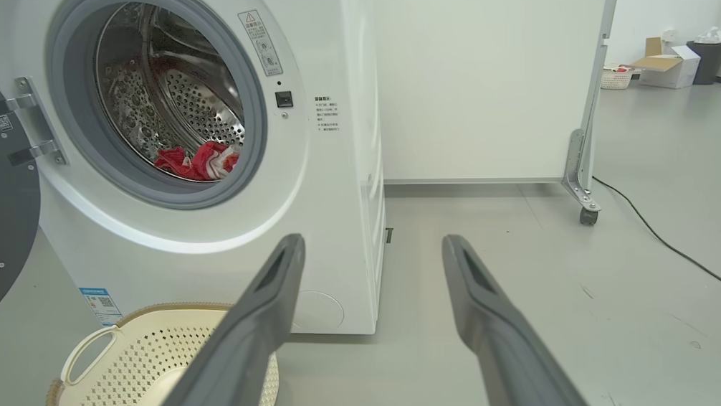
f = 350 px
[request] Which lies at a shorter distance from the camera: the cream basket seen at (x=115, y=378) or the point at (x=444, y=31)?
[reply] The cream basket seen at (x=115, y=378).
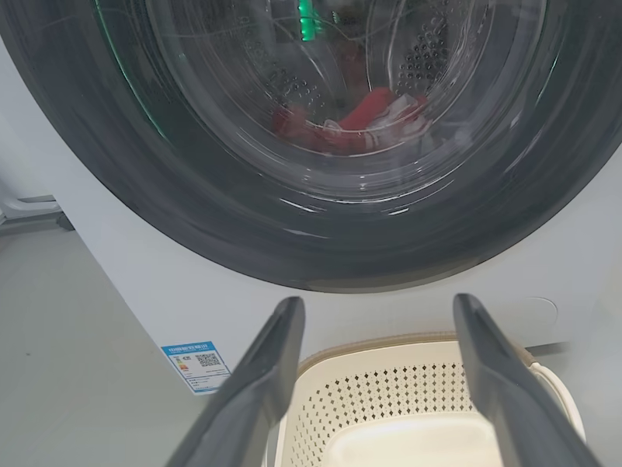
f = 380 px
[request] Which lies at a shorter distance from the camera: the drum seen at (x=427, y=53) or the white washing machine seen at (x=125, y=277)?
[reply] The drum.
